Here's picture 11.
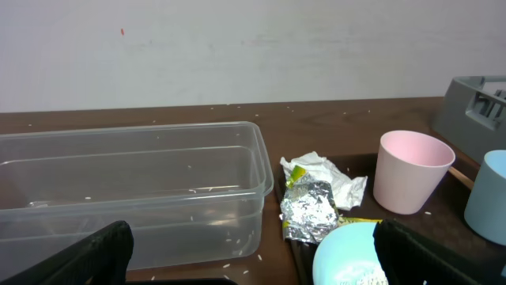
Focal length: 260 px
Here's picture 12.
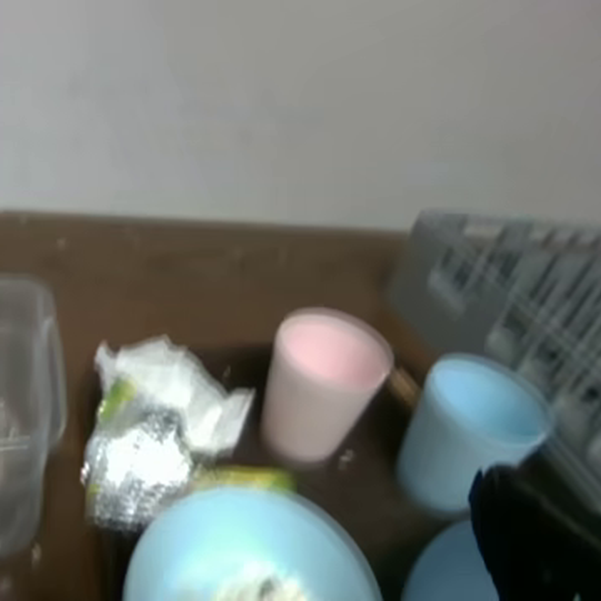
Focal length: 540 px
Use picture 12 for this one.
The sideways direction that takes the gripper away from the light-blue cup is left.
